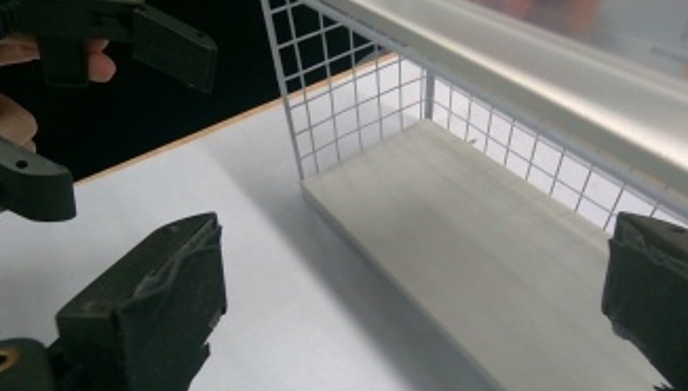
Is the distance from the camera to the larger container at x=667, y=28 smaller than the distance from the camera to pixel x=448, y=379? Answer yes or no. Yes.
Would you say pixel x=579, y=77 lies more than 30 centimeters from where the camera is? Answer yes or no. No.
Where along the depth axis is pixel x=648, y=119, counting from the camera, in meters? Around 0.135 meters.
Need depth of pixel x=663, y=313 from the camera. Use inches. Around 2.9 inches.
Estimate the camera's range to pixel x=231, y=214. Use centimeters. Around 42.0 centimeters.
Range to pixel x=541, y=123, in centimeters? Around 15.6 centimeters.
